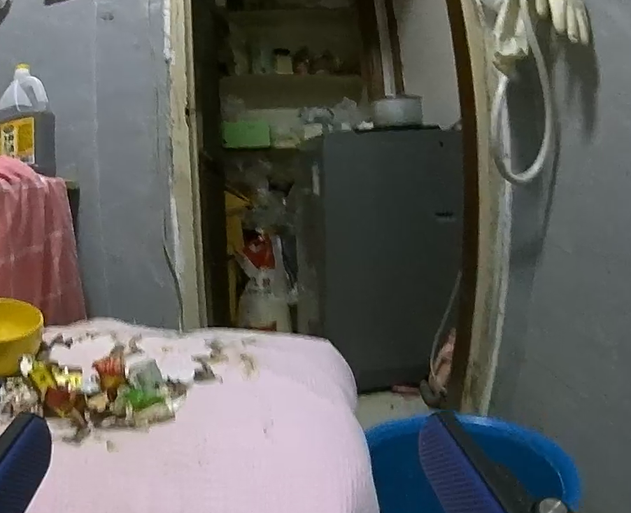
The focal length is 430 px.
Looking through the camera, pixel (182, 73) is about 82.3 centimeters away.
Comparing pixel (341, 318) and pixel (36, 99), the more distant object is pixel (341, 318).
Relative to the camera, pixel (357, 236) sits at a depth of 129.0 centimeters.
Seen from the camera, pixel (184, 55) lies at a depth of 81.9 centimeters.
Pixel (65, 208) sits 70.8 centimeters from the camera.
Pixel (146, 24) and pixel (182, 73) are 14.5 centimeters apart.
Pixel (146, 24) has a depth from the camera of 78.4 centimeters.
